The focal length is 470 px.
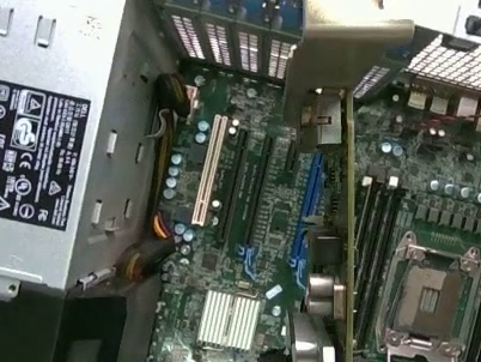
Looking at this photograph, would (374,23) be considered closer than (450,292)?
Yes

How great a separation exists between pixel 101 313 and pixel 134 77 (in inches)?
5.22

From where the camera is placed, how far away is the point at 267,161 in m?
0.37

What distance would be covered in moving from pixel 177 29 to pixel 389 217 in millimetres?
210

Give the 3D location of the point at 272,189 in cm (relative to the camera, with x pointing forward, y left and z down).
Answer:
(37.7, -2.6, 0.7)

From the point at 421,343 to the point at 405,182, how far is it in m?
0.13

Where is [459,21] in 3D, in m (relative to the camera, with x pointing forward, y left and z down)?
(0.229, -0.107, -0.078)

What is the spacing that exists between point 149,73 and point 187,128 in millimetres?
80

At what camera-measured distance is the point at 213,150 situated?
366 mm

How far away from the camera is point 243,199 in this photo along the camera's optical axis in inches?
14.84

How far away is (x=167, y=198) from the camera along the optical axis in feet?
1.22

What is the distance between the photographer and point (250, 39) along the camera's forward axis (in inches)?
11.73

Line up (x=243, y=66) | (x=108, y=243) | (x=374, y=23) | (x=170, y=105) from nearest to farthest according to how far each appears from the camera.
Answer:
(x=374, y=23) → (x=108, y=243) → (x=170, y=105) → (x=243, y=66)

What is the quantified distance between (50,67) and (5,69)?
0.02 m

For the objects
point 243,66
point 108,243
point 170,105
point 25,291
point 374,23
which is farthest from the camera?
point 243,66

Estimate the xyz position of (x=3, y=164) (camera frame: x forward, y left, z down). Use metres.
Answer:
(0.238, 0.113, -0.007)

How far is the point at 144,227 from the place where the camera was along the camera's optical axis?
37.4 cm

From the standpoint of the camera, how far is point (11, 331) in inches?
9.22

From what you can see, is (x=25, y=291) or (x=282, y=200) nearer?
(x=25, y=291)

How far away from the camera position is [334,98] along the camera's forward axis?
12.7 cm

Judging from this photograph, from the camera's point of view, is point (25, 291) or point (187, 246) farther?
point (187, 246)

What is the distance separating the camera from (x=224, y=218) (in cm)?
36.8

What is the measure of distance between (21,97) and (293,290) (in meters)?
0.24
